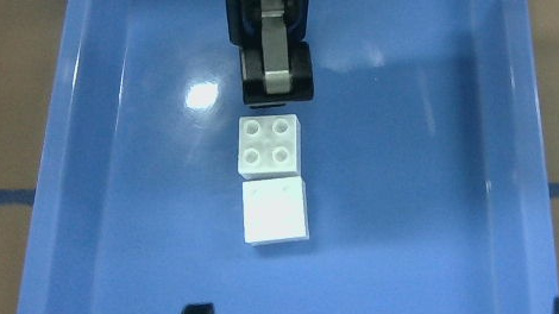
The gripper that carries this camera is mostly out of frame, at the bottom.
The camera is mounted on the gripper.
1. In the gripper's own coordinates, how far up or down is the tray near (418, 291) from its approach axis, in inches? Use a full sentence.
The TCP, moving up or down in the gripper's frame to center on the tray near (418, 291), needs to go 2.0 in down.
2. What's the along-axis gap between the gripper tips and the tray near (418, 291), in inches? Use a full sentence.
The tray near (418, 291) lies ahead of the gripper tips, along the gripper axis, by 5.0 in.
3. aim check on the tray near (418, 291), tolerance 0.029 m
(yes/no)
no
